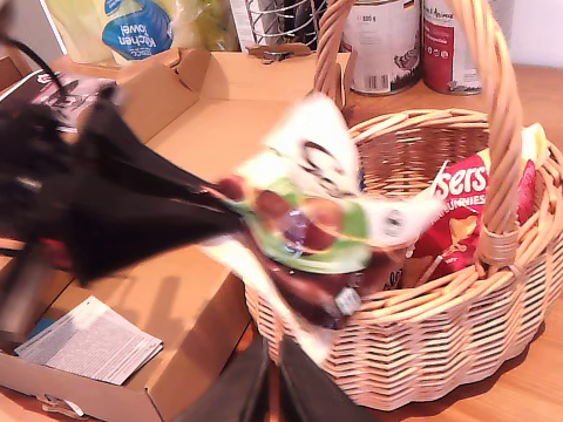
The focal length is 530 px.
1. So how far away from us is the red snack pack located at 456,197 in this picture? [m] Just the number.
0.325
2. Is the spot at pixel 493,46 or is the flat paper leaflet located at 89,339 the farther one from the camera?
flat paper leaflet located at 89,339
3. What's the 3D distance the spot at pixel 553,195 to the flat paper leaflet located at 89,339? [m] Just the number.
0.363
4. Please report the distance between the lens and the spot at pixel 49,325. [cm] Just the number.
46.3
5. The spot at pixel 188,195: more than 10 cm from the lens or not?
Yes.
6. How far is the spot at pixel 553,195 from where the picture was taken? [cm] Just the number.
31.8
